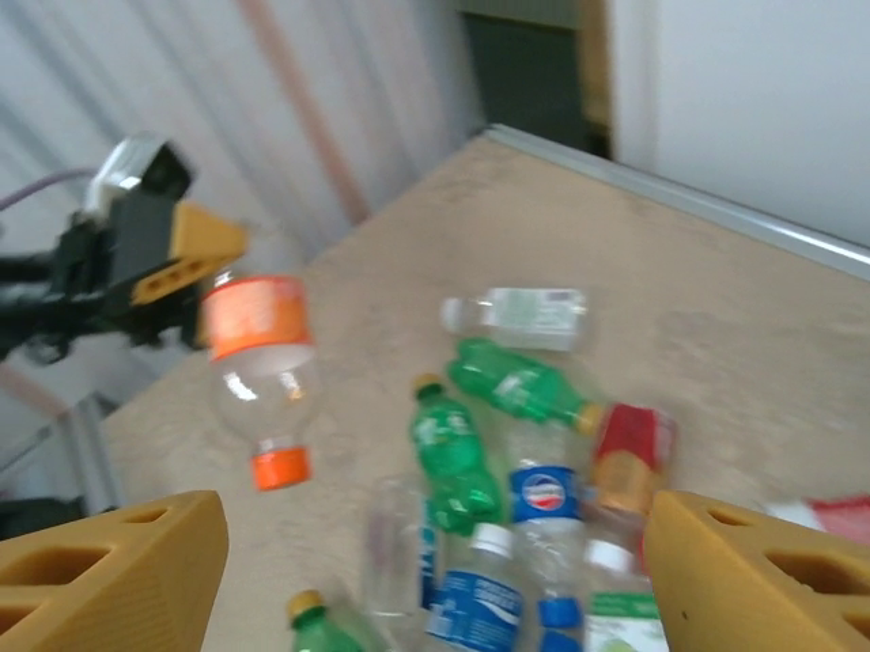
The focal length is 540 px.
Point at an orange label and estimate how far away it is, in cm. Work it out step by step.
Pixel: (258, 311)
Edges: (206, 323), (304, 306)
Size in the image = √((304 - 206)² + (323 - 306)²) = 99 px
Real size ≈ 5.5 cm
Depth = focal length · real size / size in the image = 540 · 5.5 / 99 = 30.0 cm
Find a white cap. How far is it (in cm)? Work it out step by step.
Pixel: (491, 537)
Edges: (473, 533), (511, 544)
Size in the image = √((511 - 473)² + (544 - 533)²) = 40 px
Real size ≈ 3.1 cm
Depth = focal length · real size / size in the image = 540 · 3.1 / 40 = 41.9 cm
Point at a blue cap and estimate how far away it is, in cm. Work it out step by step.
Pixel: (558, 611)
Edges: (538, 612), (581, 612)
Size in the image = 581 - 538 = 43 px
Real size ≈ 3.0 cm
Depth = focal length · real size / size in the image = 540 · 3.0 / 43 = 37.7 cm
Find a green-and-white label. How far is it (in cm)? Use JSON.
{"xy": [623, 624], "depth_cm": 35.4}
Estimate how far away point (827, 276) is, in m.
0.53
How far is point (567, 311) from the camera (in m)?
0.54
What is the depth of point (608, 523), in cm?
40.5
